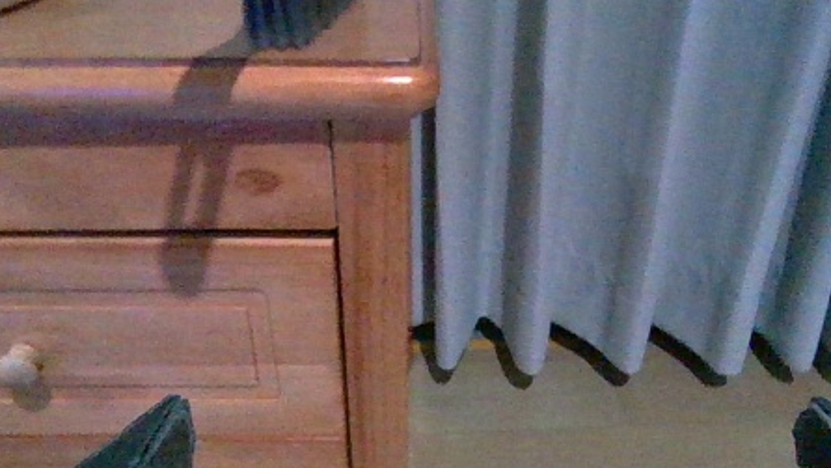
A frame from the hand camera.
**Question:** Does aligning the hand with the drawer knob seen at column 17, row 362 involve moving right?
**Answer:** no

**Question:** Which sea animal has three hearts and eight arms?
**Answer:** An octopus.

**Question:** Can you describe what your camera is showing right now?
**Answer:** I see the corner of a wooden piece of furniture with drawers, next to a long pale blue-grey curtain hanging just above a light floor. A dark blue ribbed object is partly visible on top of the furniture, and a shadow falls down its front. Dark gripper tips show at the bottom corners of the view.

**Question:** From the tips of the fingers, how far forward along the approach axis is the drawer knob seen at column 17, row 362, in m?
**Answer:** 0.268

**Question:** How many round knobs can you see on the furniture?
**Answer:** I can see one round knob.

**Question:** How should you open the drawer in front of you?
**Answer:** Grip the knob and pull gently straight out.

